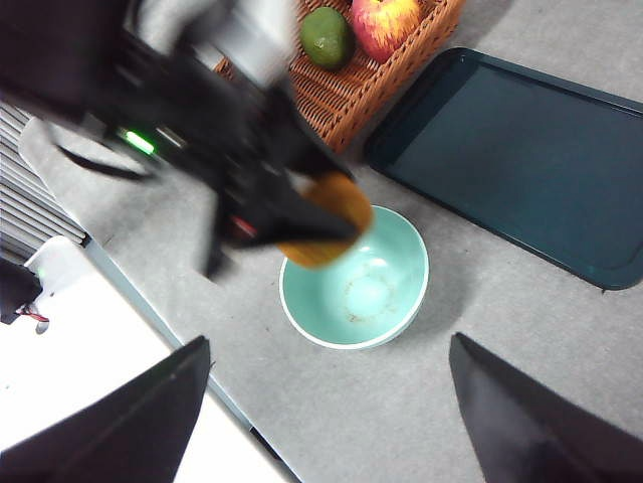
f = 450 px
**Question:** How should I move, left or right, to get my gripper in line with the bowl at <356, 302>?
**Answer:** Right

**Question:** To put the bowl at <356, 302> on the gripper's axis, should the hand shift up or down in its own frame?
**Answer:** Down

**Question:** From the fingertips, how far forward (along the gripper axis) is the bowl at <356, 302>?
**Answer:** 24.6 cm

